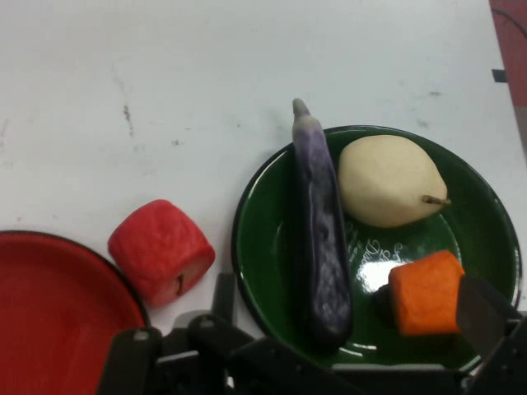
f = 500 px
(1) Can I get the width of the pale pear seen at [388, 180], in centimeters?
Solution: About 7.7 centimeters.
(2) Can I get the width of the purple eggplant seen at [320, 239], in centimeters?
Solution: About 3.0 centimeters.
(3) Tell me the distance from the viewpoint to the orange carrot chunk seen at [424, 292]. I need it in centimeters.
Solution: About 34.6 centimeters.
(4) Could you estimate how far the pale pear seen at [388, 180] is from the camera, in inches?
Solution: About 14.9 inches.
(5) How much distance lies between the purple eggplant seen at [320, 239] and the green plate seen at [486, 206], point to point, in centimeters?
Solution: About 14.6 centimeters.
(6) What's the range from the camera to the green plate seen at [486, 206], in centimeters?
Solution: About 41.0 centimeters.
